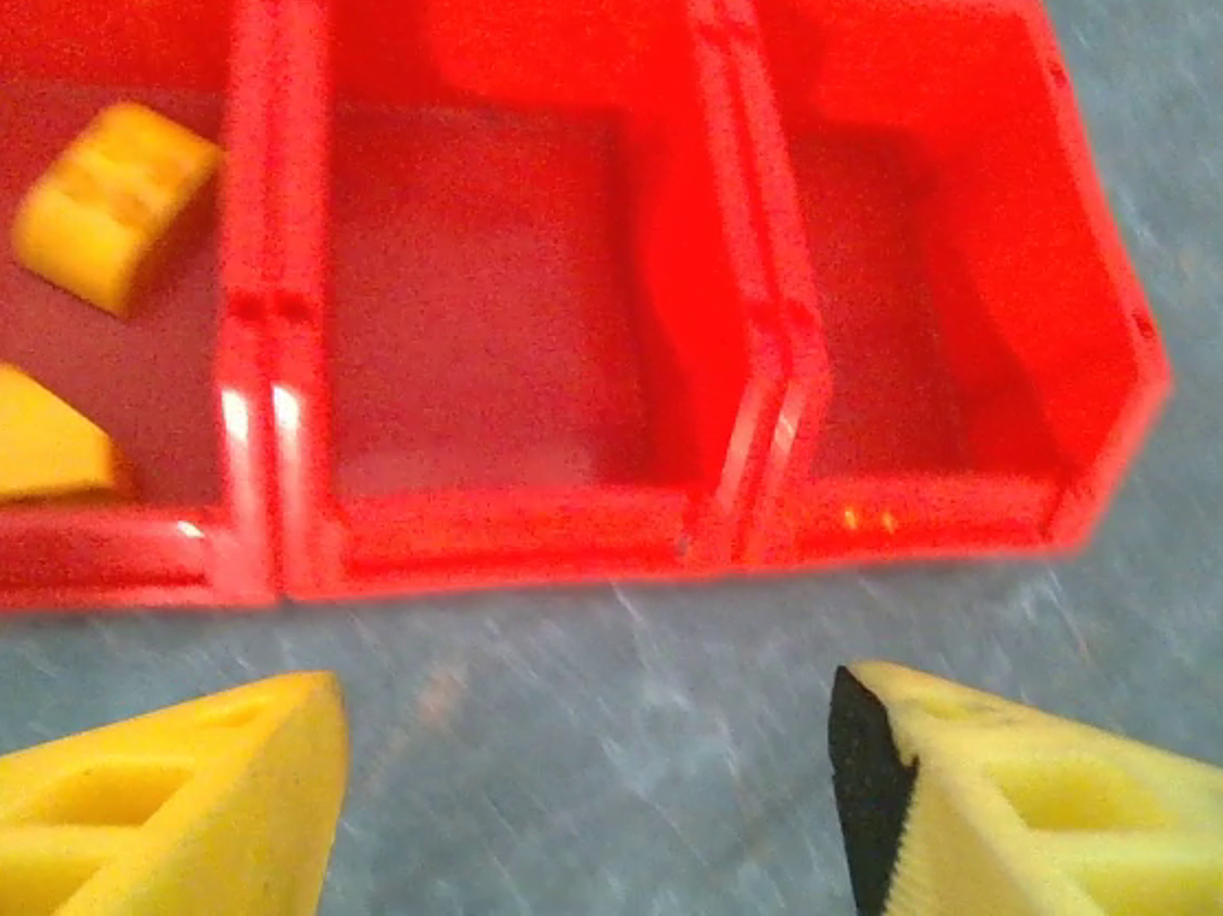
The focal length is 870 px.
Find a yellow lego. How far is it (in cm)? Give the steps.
Location: (106, 203)
Endpoints: (56, 284), (162, 116)
Apparent size = √((162 − 56)² + (284 − 116)²) = 199 px
Actual size ≈ 5.7 cm
Depth = focal length × actual size ÷ apparent size = 870 × 5.7 ÷ 199 = 24.9 cm
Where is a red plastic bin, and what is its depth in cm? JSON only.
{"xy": [980, 365], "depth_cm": 30.0}
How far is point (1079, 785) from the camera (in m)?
0.07
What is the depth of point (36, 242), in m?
0.24
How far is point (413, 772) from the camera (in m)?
0.23
